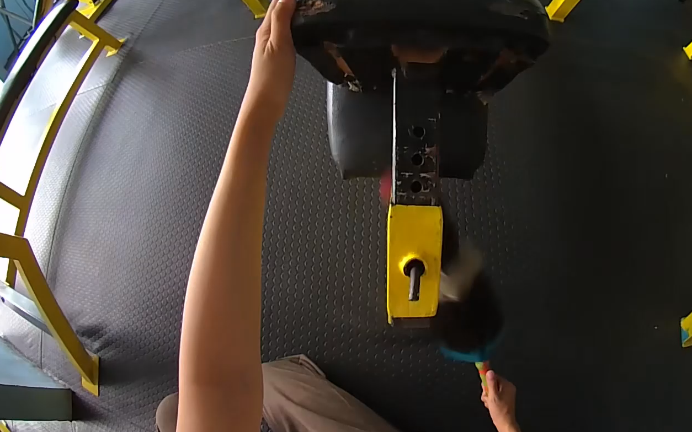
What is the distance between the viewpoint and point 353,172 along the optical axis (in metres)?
0.525

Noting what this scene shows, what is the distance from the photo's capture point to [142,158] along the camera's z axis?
42.22 inches

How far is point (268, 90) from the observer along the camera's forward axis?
0.837ft

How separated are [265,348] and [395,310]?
0.505 metres

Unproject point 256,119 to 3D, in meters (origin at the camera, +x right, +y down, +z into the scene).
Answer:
(-0.072, -0.075, 0.254)

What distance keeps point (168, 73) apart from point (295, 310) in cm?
117.6

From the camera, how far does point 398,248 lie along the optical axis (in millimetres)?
369

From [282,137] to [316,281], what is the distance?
43.5 centimetres

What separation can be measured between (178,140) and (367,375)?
3.119 feet

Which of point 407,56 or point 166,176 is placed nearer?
point 407,56

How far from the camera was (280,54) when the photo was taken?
248 millimetres

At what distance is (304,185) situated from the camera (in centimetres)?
90.3

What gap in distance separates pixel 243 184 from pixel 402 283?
0.216 m

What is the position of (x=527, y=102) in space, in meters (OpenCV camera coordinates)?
(0.557, -0.358, 0.912)

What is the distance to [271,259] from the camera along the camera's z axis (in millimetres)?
837

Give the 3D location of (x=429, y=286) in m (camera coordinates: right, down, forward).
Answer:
(0.094, 0.080, 0.372)

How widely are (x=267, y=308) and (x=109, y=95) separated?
1.391m

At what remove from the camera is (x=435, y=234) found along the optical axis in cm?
35.9

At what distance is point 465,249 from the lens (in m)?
0.477
